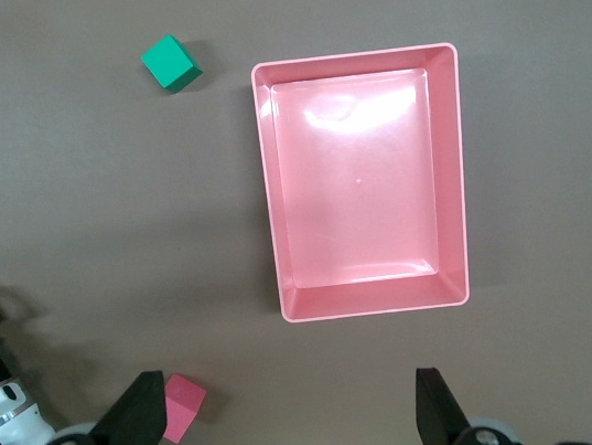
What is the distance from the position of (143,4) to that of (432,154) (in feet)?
1.46

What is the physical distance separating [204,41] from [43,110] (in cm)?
25.0

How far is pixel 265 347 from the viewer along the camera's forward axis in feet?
2.19

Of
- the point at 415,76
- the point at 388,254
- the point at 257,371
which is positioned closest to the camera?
the point at 415,76

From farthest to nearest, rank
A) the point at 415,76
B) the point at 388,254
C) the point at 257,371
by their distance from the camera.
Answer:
1. the point at 257,371
2. the point at 388,254
3. the point at 415,76

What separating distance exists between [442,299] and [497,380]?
0.22 meters

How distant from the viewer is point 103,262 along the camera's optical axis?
65.6cm

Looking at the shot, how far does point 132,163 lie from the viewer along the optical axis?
24.58 inches

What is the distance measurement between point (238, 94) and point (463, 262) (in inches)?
14.87

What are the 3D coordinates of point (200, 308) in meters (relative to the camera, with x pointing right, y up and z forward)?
(-0.146, -0.131, 0.662)

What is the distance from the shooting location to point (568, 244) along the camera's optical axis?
611 mm

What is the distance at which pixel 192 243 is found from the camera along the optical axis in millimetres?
642

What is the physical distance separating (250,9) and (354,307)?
424 millimetres

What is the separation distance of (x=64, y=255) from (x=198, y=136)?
275 mm

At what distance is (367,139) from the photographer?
600 millimetres

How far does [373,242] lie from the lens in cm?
62.8

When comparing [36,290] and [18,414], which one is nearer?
[18,414]

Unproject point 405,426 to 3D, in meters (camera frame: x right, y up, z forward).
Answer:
(0.177, -0.331, 0.682)

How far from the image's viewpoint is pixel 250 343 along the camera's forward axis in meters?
0.67

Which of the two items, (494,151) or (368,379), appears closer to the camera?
(494,151)

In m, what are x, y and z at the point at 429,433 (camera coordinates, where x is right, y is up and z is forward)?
(0.042, -0.066, 0.130)

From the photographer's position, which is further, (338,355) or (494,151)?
(338,355)

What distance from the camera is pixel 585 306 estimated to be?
2.058 ft
